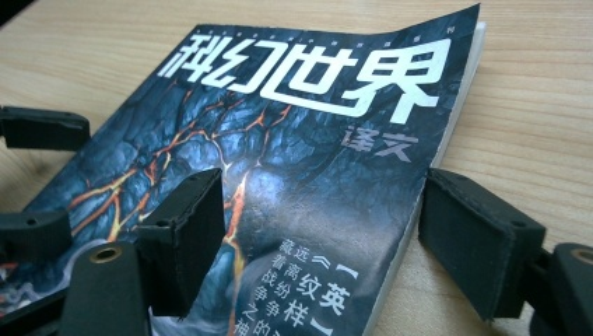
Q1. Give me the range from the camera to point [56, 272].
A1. 13.1 centimeters

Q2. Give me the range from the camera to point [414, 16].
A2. 16.5 centimeters

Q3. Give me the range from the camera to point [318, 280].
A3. 9.5 centimeters

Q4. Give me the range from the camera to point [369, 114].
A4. 12.3 centimeters

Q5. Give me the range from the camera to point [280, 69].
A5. 15.9 centimeters

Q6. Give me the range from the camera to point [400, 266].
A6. 10.3 centimeters

